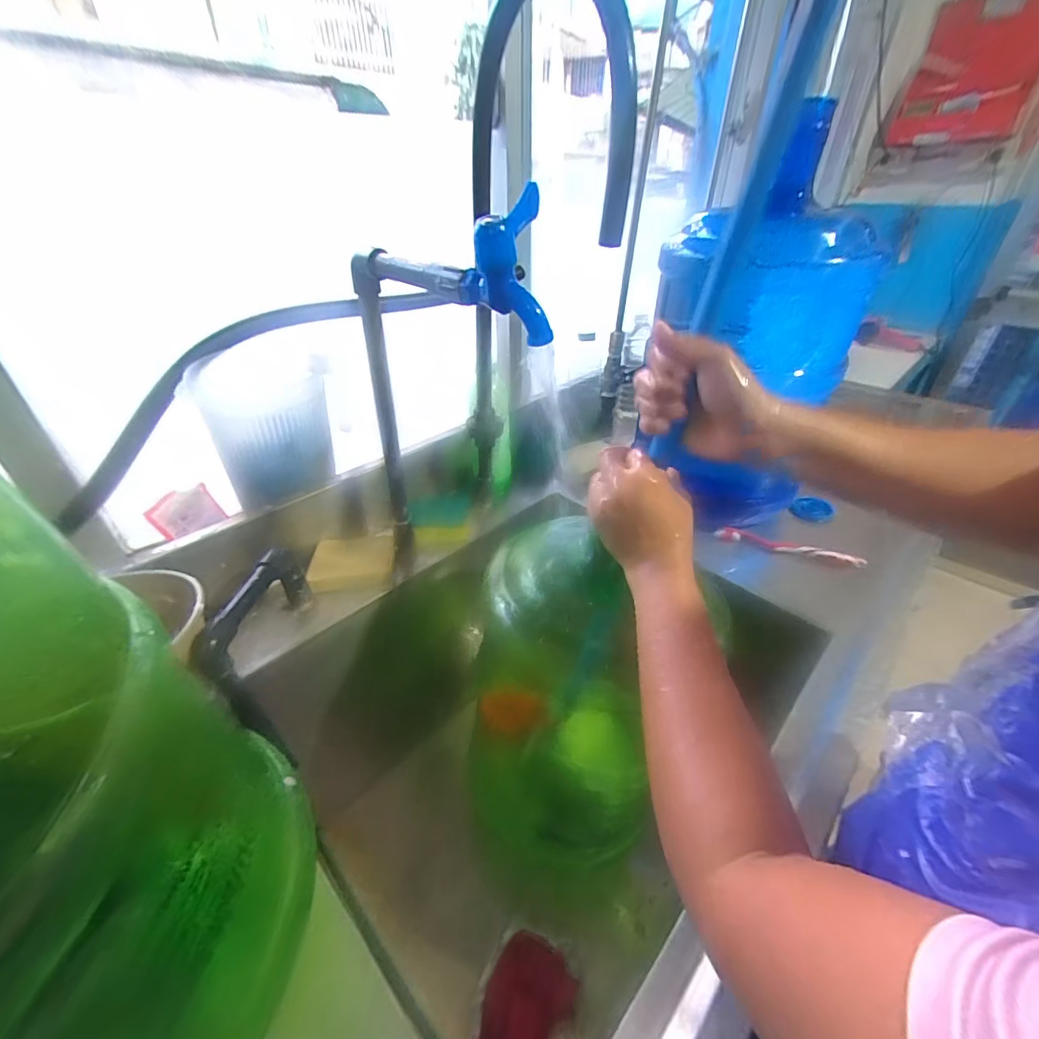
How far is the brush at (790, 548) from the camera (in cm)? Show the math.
Opposite edges: (715, 532), (864, 567)
True span parallel to the image plane: about 21.4 cm
Span in pixels = sqrt((864 - 715)^2 + (567 - 532)^2) = 153 px
Focal length: about 470 px
Distance from the camera = focal length * true span / span in pixels = 470 * 21.4 / 153 = 65.7 cm
